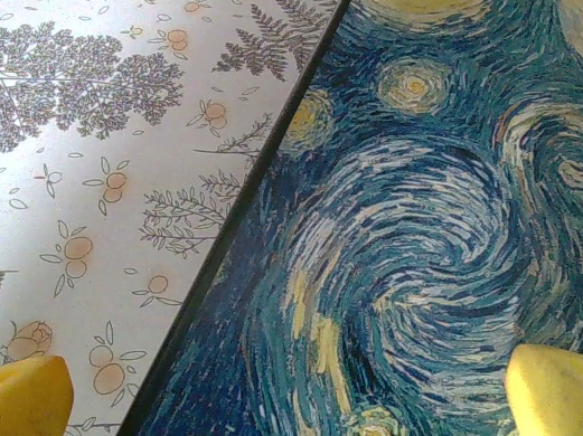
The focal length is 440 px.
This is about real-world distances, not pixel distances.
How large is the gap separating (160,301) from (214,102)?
4.23 inches

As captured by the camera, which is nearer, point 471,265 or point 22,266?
point 471,265

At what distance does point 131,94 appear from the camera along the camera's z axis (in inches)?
9.16

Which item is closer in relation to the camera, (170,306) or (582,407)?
(582,407)

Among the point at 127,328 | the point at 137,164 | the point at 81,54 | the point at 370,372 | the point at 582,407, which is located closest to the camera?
the point at 582,407

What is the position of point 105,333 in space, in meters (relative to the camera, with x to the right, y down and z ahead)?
(-0.079, 0.049, 0.182)

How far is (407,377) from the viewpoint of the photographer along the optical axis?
4.66 inches

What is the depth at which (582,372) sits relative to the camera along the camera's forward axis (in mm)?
79

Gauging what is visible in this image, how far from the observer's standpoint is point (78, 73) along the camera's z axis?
9.41 inches

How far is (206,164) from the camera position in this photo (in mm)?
214

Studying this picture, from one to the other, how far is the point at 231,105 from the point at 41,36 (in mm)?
127

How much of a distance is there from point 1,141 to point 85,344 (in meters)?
0.12

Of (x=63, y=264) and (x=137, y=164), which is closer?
(x=63, y=264)

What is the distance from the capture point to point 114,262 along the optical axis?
7.67 inches

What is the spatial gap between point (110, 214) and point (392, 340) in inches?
5.71

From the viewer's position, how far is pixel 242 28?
0.25m

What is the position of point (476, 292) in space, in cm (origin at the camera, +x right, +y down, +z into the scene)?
(5.3, 2.1, 12.7)

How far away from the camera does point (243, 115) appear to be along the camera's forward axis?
0.23 m

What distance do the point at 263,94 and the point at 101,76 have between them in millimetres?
92

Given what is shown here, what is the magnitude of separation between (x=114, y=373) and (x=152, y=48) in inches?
6.91

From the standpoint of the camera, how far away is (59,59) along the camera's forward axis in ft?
0.80

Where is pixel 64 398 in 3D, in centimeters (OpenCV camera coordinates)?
(-4.9, 3.9, 9.2)

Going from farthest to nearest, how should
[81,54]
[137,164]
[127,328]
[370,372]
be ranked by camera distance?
[81,54] > [137,164] > [127,328] > [370,372]
